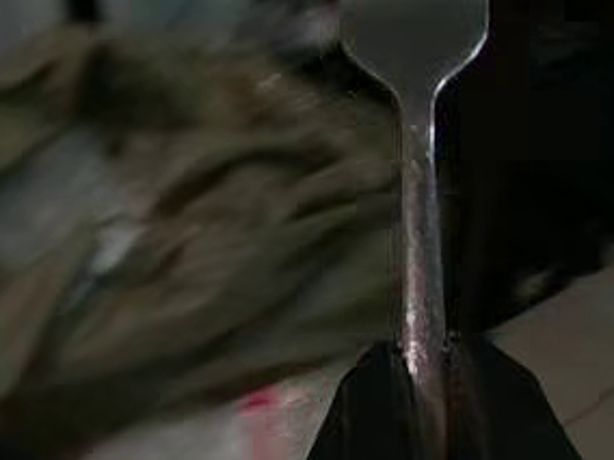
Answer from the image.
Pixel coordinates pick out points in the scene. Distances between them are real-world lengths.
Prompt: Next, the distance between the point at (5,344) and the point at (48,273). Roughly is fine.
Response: 66 millimetres

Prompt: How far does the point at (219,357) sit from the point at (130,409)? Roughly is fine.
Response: 92 millimetres

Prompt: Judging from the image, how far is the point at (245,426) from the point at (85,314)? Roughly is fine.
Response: 183 millimetres

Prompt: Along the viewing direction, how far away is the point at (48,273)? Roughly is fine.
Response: 724 millimetres

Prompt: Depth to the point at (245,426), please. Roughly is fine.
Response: 807 millimetres

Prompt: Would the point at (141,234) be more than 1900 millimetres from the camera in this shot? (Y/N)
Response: N

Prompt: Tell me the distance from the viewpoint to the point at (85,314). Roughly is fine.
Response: 739 millimetres

